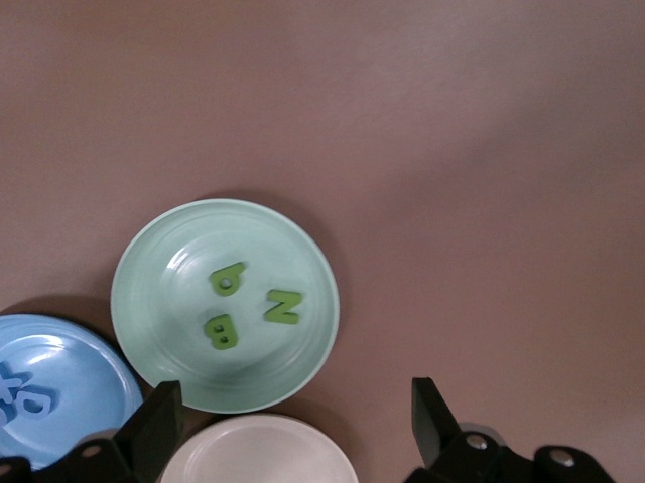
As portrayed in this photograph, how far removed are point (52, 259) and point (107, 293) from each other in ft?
0.185

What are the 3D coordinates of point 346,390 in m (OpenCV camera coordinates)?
(0.022, 0.148, 0.390)

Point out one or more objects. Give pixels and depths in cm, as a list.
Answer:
- green plate [162, 303]: 35.8 cm

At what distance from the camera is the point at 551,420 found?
0.406 meters

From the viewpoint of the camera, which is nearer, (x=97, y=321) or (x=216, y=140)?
(x=216, y=140)

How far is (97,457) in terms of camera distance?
0.327ft

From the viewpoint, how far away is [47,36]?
12.49 inches

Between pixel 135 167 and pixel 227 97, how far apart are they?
0.333 feet

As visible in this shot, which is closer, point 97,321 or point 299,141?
point 299,141

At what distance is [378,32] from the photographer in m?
0.327

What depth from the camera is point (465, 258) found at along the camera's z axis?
0.368 m

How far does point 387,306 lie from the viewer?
1.228ft

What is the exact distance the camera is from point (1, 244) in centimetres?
34.8

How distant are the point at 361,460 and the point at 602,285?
30.1 cm

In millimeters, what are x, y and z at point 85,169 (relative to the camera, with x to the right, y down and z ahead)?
(-210, -65, 339)

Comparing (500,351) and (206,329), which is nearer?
(206,329)

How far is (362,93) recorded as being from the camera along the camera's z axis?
1.101ft
